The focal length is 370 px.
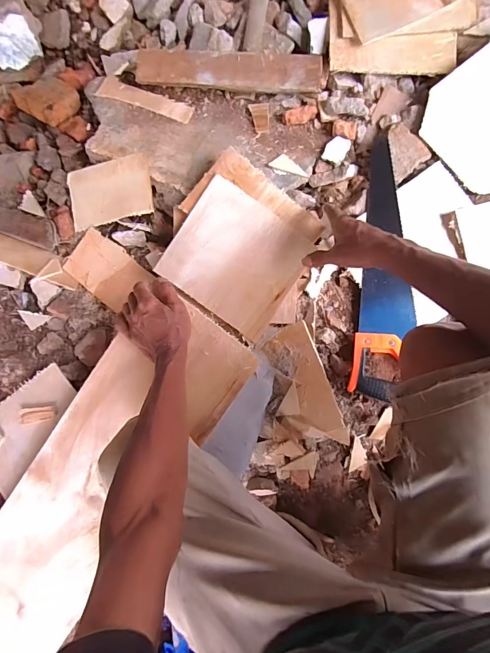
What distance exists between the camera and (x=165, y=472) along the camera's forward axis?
37.7cm

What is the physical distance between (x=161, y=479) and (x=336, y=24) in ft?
2.468

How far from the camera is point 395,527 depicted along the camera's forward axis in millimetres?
430

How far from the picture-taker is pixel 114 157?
66.6cm

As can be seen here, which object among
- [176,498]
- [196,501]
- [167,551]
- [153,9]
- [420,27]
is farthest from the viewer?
[153,9]

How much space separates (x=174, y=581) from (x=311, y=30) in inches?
33.89

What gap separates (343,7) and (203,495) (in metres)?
0.786

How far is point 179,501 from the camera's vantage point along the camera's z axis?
0.360m

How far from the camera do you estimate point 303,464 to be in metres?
0.656

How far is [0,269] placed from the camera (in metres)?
0.694

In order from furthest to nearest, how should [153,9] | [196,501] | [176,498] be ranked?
[153,9] → [196,501] → [176,498]

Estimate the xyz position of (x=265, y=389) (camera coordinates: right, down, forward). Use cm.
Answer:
(3.0, 9.6, 55.3)

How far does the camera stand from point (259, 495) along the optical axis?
0.673 metres

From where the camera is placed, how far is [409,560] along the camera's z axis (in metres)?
0.418

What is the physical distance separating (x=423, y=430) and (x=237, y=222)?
40.6 centimetres

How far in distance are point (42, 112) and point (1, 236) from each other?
0.256 m

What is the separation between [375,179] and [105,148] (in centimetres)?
49.1

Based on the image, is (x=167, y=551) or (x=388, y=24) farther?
(x=388, y=24)

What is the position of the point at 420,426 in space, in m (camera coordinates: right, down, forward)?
(0.189, 0.108, 0.393)

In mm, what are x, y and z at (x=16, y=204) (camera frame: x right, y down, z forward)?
(-446, -237, 711)

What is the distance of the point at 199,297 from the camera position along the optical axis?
24.01 inches

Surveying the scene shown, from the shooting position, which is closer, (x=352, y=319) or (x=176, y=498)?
(x=176, y=498)

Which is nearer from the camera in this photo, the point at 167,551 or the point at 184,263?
the point at 167,551
